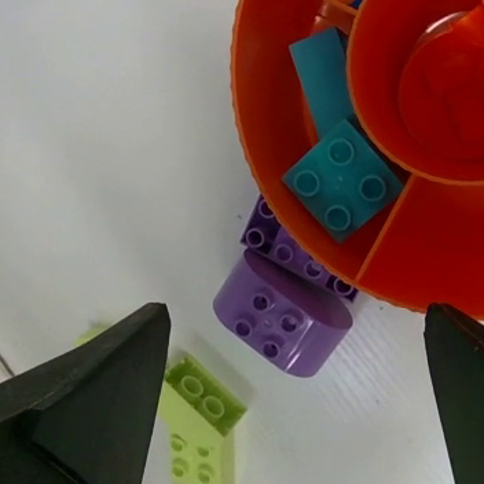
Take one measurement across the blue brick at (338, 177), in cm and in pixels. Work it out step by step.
Physical size ≈ 3.1 cm
Endpoints: (313, 147), (373, 217)
Size in the image = √((373 - 313)² + (217 - 147)²) = 92 px
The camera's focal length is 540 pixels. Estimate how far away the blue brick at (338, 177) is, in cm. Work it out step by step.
Distance from the camera = focal length · physical size / size in the image = 540 · 3.1 / 92 = 18.2 cm
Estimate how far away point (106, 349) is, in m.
0.107
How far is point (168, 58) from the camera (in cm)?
27.6
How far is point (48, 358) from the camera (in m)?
0.338
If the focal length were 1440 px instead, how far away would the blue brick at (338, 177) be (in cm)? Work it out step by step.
Distance from the camera = focal length · physical size / size in the image = 1440 · 3.1 / 92 = 48.5 cm
